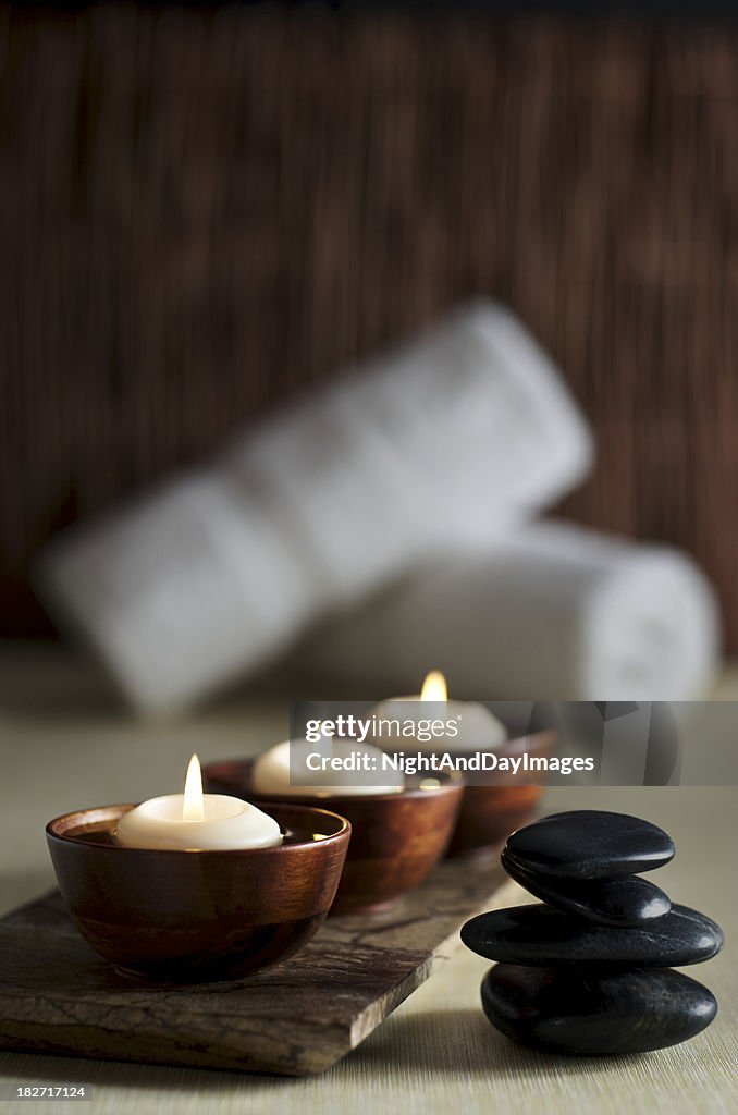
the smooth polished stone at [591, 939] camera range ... 0.56 metres
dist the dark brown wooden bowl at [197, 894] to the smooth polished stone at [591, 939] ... 0.11 metres
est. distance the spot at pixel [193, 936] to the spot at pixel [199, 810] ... 0.04 metres
